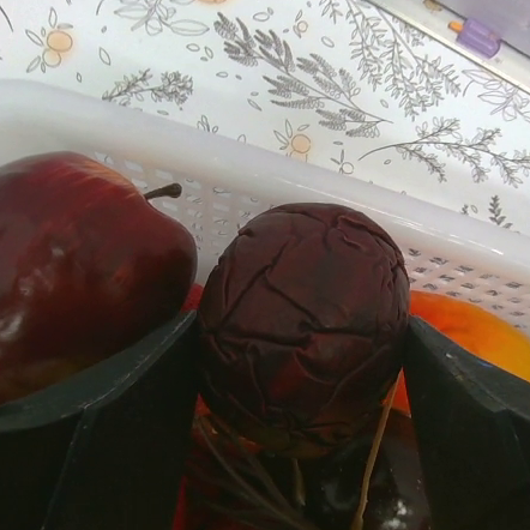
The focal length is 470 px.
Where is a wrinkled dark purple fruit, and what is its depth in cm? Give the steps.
Location: (303, 312)
Edges: (281, 453), (320, 204)
Size in the image = sqrt((320 - 281)**2 + (453 - 204)**2) = 252 px
Actual size ~ 6.9 cm
Depth = focal length * actual size / size in the image = 470 * 6.9 / 252 = 12.9 cm
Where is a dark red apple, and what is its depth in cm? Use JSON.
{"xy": [58, 267], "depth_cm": 11.8}
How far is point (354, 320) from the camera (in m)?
0.118
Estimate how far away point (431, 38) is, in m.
0.274
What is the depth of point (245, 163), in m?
0.153
